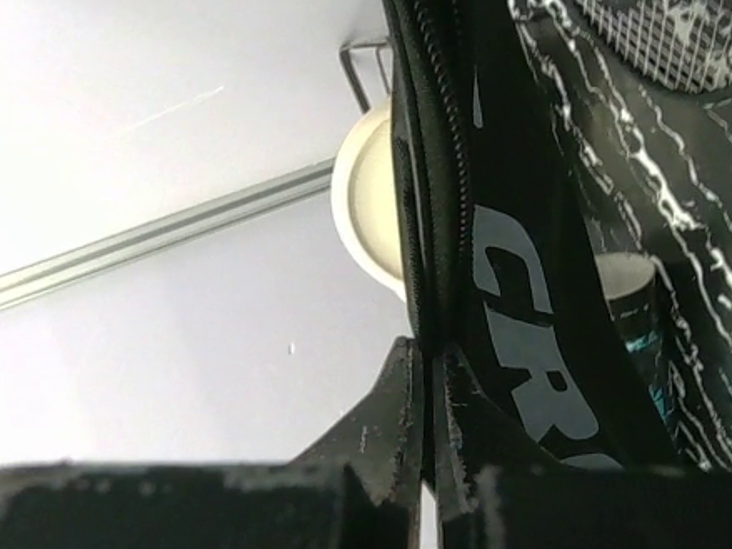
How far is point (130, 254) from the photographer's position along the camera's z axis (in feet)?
2.72

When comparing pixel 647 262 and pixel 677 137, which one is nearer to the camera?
pixel 677 137

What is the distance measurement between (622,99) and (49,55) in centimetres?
42.7

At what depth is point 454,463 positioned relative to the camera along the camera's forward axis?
0.265 ft

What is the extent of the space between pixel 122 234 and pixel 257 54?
0.33m

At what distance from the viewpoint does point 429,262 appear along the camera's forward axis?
0.12m

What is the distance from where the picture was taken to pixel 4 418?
0.80 metres

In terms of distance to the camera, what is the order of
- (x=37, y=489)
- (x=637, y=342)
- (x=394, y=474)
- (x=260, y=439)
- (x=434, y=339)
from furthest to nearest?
(x=260, y=439)
(x=637, y=342)
(x=434, y=339)
(x=394, y=474)
(x=37, y=489)

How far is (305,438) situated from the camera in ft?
2.57

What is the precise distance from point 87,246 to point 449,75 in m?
0.79

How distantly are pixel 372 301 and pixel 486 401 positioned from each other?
71.8 cm

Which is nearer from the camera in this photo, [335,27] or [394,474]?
[394,474]

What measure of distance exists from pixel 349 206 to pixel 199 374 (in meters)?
0.37

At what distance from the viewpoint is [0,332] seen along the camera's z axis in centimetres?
82.3

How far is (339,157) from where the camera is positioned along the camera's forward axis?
21.11 inches

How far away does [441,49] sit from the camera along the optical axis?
0.11 m

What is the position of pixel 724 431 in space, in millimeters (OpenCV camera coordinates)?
(249, 109, 427)

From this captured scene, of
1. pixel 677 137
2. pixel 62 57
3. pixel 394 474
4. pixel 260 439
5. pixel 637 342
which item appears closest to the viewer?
pixel 394 474

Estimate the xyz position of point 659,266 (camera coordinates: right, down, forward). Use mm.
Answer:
(203, -6, 431)

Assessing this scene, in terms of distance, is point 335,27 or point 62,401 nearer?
point 335,27

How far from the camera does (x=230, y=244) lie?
846mm

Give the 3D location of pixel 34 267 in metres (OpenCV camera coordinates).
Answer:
(-0.388, -0.008, 0.814)

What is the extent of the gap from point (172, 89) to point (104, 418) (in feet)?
1.31
